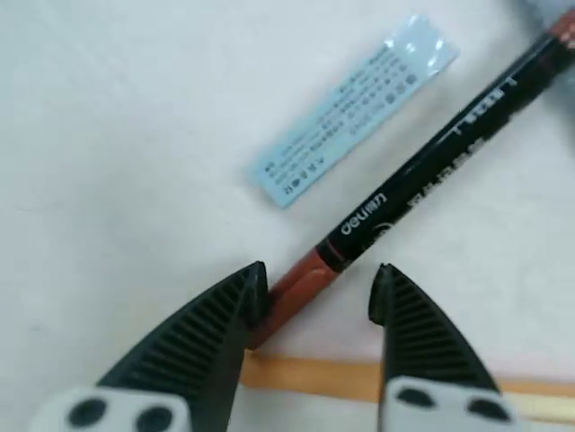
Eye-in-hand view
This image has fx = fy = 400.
<question>How long is the pale blue label in reality?</question>
<answer>7.0 centimeters</answer>
<question>Give me the range from the camera to the pale blue label.</question>
<answer>12.4 centimeters</answer>
<question>How far is the black pen from where the picture was taken?</question>
<answer>10.2 centimeters</answer>
